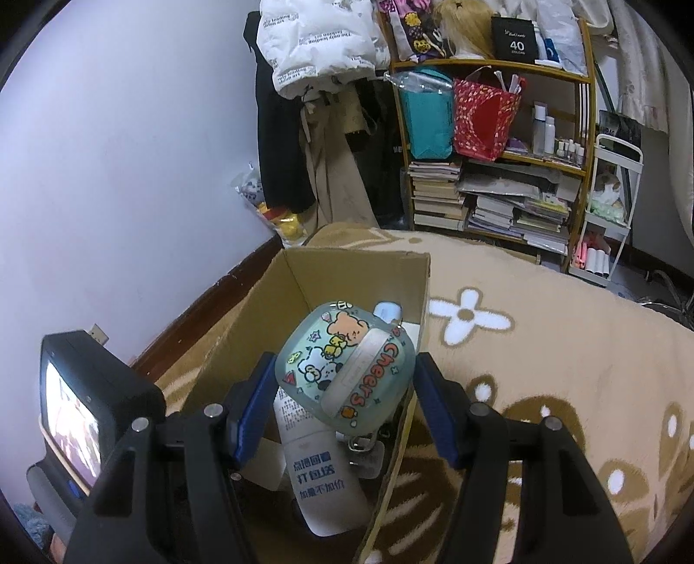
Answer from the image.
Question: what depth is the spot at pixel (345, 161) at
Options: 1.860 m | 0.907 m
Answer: 0.907 m

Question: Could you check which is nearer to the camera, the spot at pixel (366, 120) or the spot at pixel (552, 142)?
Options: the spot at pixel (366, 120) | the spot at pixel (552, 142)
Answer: the spot at pixel (552, 142)

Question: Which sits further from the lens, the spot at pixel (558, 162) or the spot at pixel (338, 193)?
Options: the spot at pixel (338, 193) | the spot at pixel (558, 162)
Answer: the spot at pixel (338, 193)

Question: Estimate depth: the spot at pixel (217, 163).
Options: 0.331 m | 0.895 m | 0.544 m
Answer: 0.895 m

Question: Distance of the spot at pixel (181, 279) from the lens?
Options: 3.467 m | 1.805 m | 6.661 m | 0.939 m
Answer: 0.939 m

